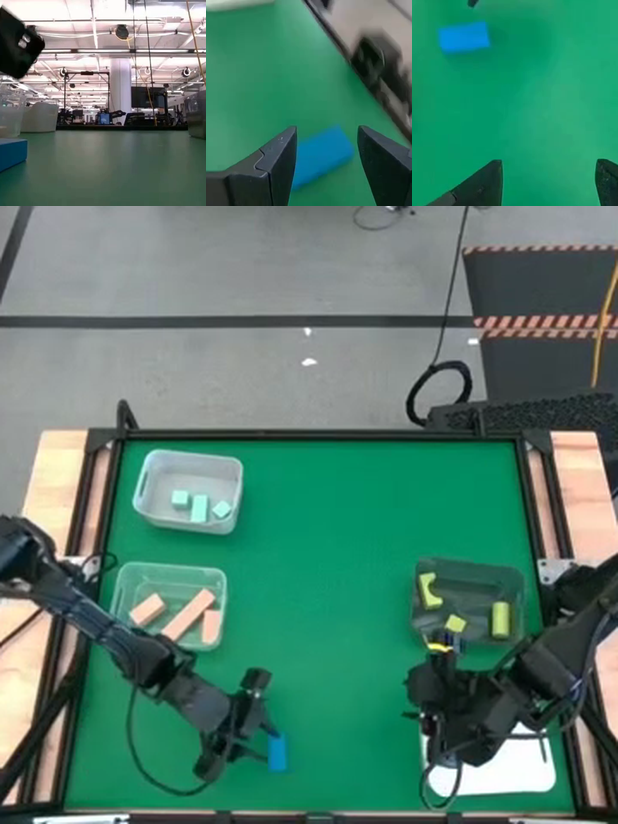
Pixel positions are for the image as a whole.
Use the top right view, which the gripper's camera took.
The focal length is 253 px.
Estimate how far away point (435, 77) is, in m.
0.308
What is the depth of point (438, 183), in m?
0.271
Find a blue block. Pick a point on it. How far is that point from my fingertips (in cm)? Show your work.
Where the fingertips would meet: at (548, 169), depth ~ 10.9 cm
Blue block: at (464, 37), depth ~ 30.5 cm
Forward = object depth - fingertip depth = 30.5 - 10.9 = 19.6 cm
Right of the fingertips ~ -8.3 cm
Down from the fingertips ~ -12.6 cm
Total distance = sqrt(forward**2 + right**2 + down**2) = sqrt(19.6**2 + (-8.3)**2 + (-12.6)**2) = 24.7 cm
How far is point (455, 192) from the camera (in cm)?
7.3
